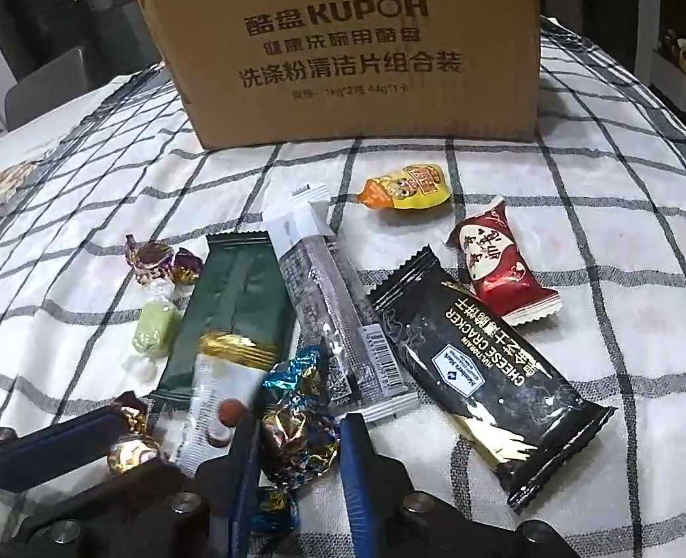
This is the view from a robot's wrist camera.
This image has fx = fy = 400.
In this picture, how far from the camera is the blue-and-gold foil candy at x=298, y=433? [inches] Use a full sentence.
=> The blue-and-gold foil candy at x=298, y=433 is at a depth of 4.3 inches.
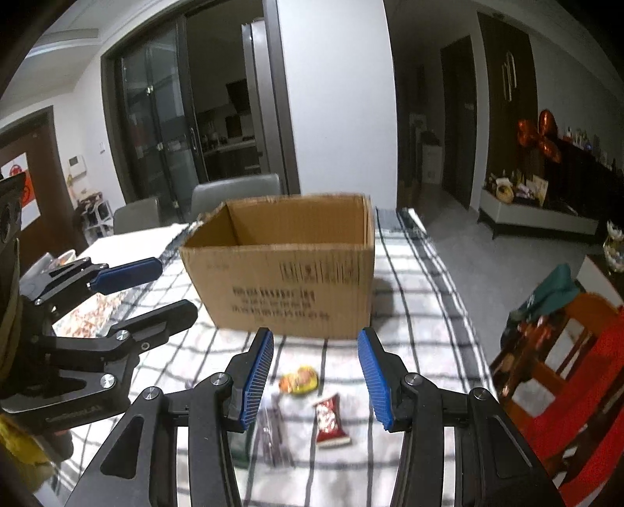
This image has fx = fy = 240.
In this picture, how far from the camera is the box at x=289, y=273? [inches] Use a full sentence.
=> The box at x=289, y=273 is at a depth of 9.9 inches.
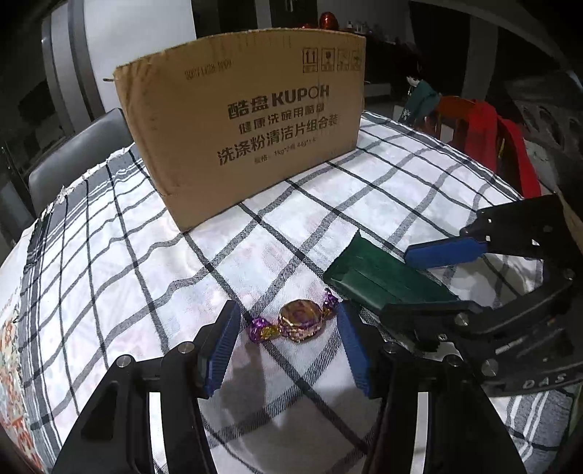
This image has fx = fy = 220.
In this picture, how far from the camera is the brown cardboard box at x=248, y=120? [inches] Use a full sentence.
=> The brown cardboard box at x=248, y=120 is at a depth of 5.9 inches.
